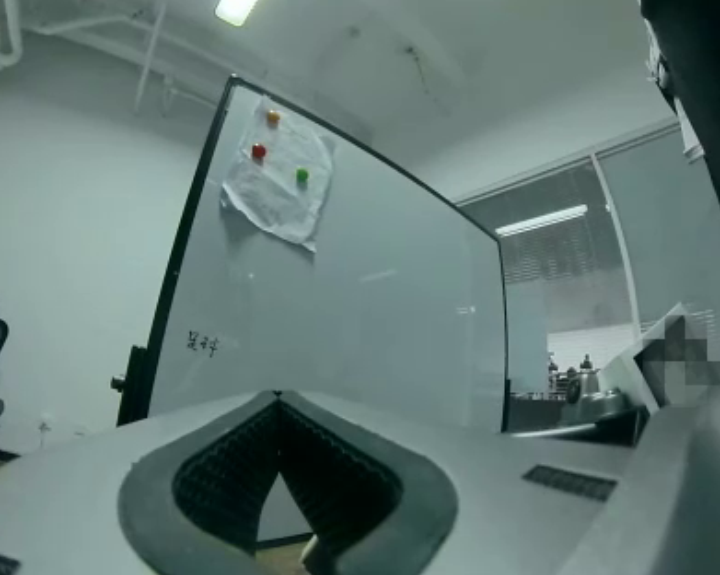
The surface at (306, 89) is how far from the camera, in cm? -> 237.4 cm.
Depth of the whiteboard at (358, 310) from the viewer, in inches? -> 22.8 in.
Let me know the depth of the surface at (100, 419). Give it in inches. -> 47.4 in.
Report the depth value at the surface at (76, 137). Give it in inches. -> 46.0 in.
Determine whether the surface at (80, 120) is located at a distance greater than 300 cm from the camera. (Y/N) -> N.
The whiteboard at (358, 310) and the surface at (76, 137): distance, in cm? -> 240.2 cm.
